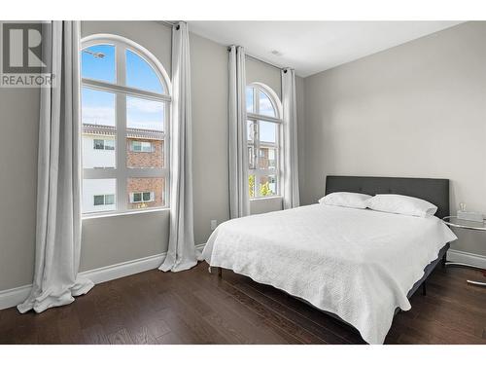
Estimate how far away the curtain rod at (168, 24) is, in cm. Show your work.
Opposite edges: (158, 22), (178, 23)
Physical size: about 22.6 cm
Apparent size = sqrt((178 - 158)^2 + (23 - 22)^2) = 20 px
Focal length: about 250 px
Depth = focal length * physical size / apparent size = 250 * 22.6 / 20 = 282.5 cm
